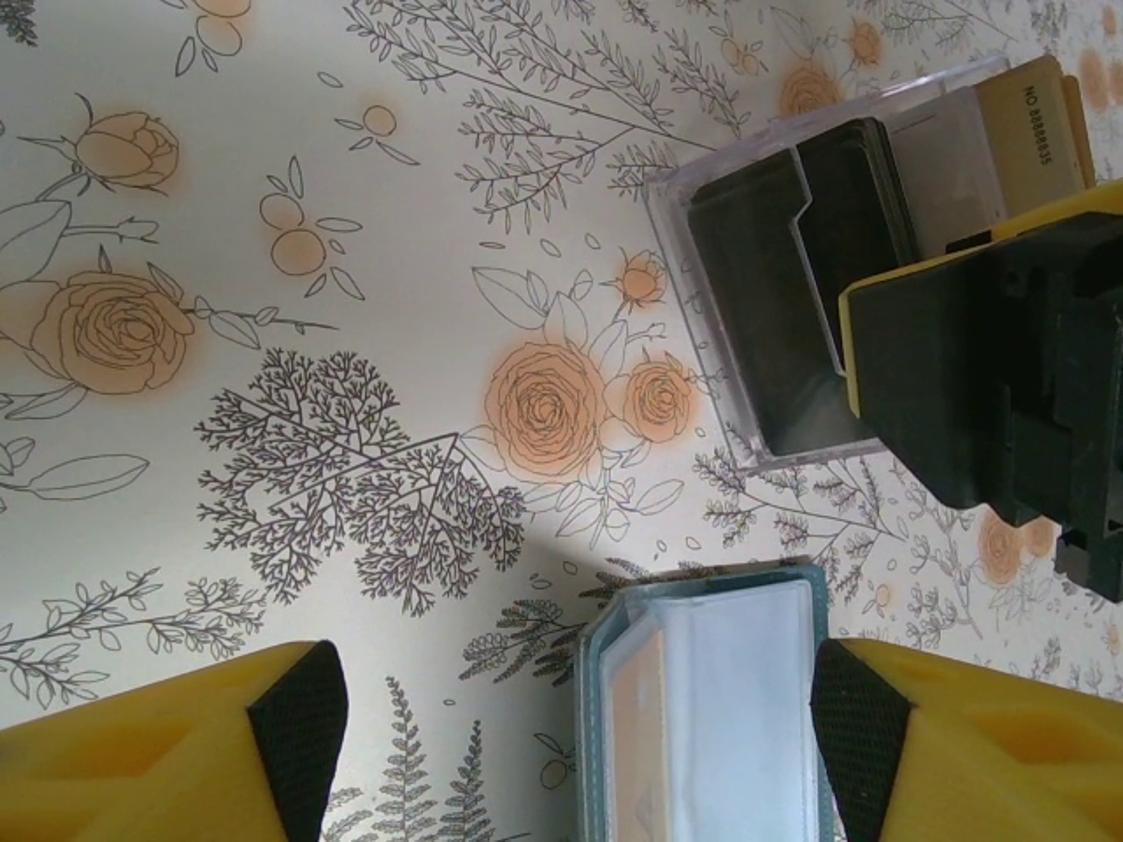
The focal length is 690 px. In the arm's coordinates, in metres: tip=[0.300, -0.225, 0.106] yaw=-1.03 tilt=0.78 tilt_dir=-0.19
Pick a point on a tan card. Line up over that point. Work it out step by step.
Tan card: at (641, 799)
Where the gripper would land: (375, 592)
Offset right in the picture ~ 0.075 m
Offset up in the picture ~ -0.065 m
Picture right, in the arm's axes = (cos(yaw), sin(yaw)) = (cos(-1.03), sin(-1.03)) = (0.515, -0.857)
Picture up, in the arm's axes = (-sin(yaw), cos(yaw)) = (0.857, 0.515)
Move = offset right * picture right + offset up * picture up = 0.075 * (0.515, -0.857) + (-0.065) * (0.857, 0.515) = (-0.017, -0.098) m
Target = tip + move = (0.300, -0.225) + (-0.017, -0.098) = (0.283, -0.323) m
Distance to move = sqrt((-0.017)**2 + (-0.098)**2) = 0.099 m
Lined up to begin with (within 0.02 m)? 0.099 >= 0.02, so no
